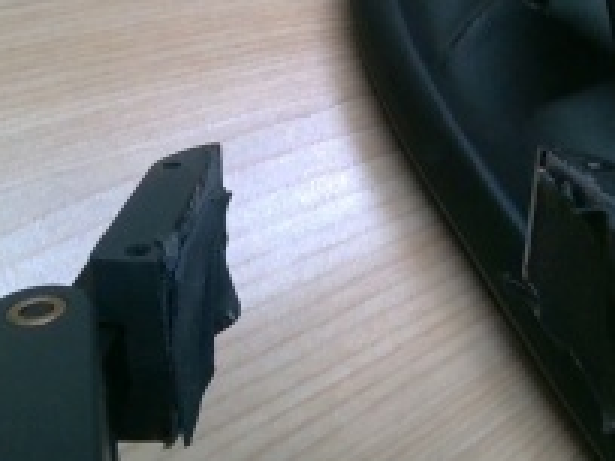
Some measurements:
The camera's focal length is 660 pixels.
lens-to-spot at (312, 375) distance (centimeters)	16.2
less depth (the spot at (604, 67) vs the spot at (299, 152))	spot at (299, 152)
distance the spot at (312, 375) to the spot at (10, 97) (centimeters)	10.0
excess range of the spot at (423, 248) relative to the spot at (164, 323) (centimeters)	10.7
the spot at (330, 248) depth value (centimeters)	17.4
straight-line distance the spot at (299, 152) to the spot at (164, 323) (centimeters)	11.0
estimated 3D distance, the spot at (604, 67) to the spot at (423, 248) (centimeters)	9.2
